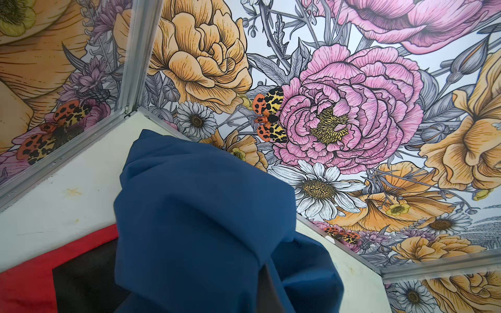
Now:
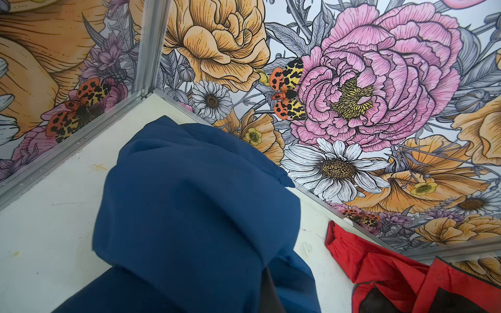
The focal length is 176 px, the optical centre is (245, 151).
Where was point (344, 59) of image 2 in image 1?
[321, 90]
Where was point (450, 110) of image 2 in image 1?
[417, 140]
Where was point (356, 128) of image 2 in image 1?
[334, 152]
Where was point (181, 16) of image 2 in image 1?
[166, 42]
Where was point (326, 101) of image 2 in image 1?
[306, 127]
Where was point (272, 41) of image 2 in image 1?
[253, 69]
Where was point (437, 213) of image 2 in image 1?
[411, 232]
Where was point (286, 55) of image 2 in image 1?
[267, 83]
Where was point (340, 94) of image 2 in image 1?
[318, 121]
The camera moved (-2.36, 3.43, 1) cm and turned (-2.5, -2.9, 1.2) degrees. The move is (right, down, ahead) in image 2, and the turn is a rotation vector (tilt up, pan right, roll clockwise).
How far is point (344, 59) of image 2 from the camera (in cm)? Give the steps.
Same point in image 1: (321, 90)
Lens distortion: small, but non-square pixels can throw off triangulation
Depth ≈ 39.0 cm
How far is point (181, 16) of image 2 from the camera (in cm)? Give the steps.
Same point in image 1: (166, 42)
Lens distortion: small, but non-square pixels can throw off triangulation
Depth ≈ 41.6 cm
